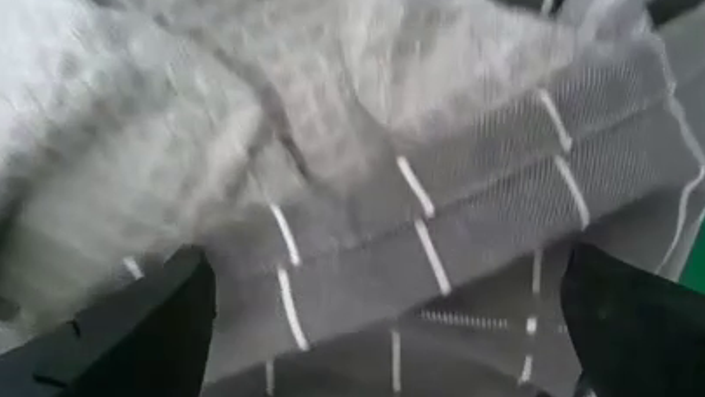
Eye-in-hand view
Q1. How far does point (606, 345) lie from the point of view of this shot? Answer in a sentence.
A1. Point (606, 345) lies at roughly 93 millimetres from the camera.

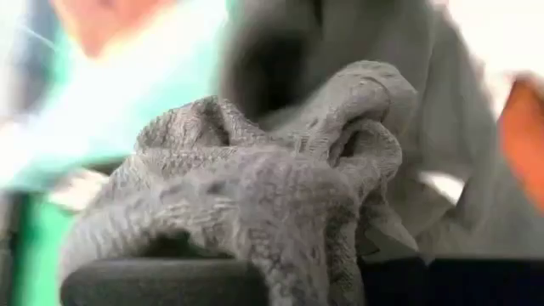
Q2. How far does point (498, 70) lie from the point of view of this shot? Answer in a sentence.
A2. Point (498, 70) lies at roughly 206 millimetres from the camera.

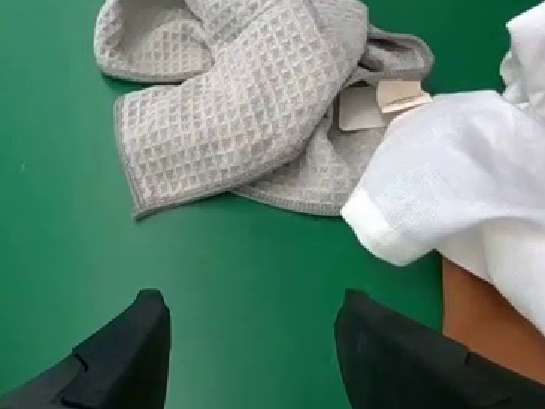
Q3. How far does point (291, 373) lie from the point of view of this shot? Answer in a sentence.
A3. Point (291, 373) lies at roughly 226 millimetres from the camera.

